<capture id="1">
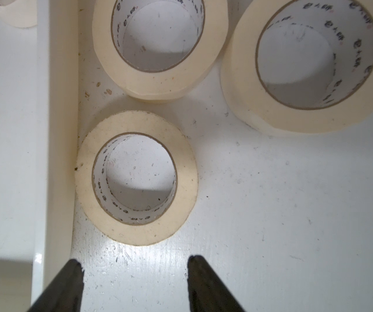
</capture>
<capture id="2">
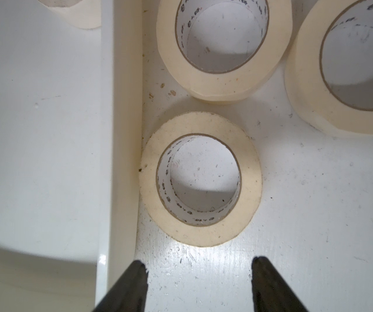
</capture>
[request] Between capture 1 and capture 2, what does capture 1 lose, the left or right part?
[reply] left
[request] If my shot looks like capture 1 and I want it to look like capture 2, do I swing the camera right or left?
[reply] left
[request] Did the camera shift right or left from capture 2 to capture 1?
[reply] right
